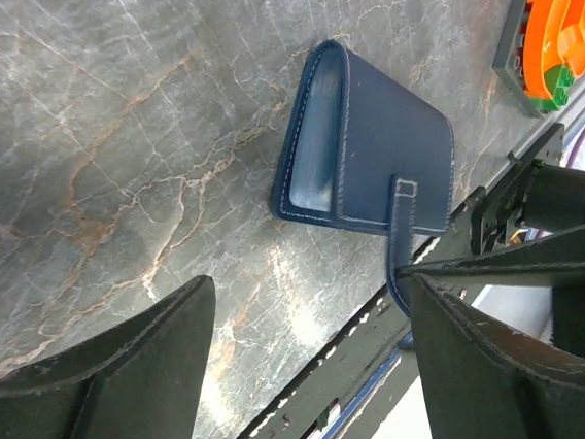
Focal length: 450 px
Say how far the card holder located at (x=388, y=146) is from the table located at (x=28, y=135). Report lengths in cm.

roughly 13.7 centimetres

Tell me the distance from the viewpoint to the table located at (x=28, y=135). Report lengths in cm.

roughly 12.6 centimetres

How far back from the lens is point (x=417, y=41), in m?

roughly 0.244 metres

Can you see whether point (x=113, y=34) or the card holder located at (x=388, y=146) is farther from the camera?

the card holder located at (x=388, y=146)

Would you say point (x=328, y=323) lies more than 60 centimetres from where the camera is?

no

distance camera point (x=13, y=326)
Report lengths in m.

roughly 0.135 metres

